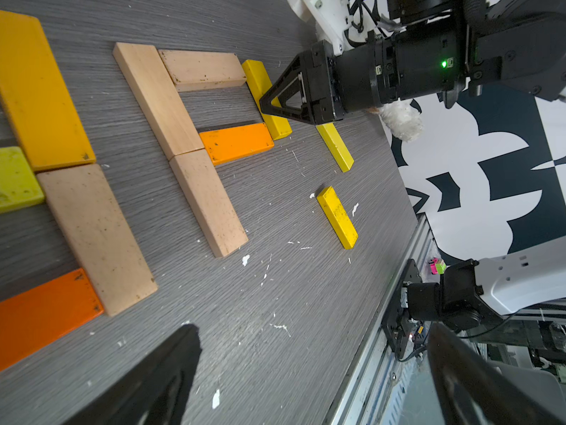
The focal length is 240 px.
I need the actual distance from the point at (209, 396) to the tan upright planks at pixel (179, 147), not the on-screen one. Use inches.
approx. 7.5 inches
Length of the straight line joining the point at (425, 133) and the loose yellow plank at pixel (336, 147)? Use inches.
approx. 14.7 inches
Which one is farther, camera-wise: the loose yellow plank at pixel (336, 147) or the tan upright planks at pixel (179, 147)?
the loose yellow plank
Which of the point at (279, 135) and the point at (77, 299) is at the front, depth-wise?
the point at (77, 299)
How far away from the viewer does the point at (425, 133) sit? Use inches.
approx. 23.4 inches
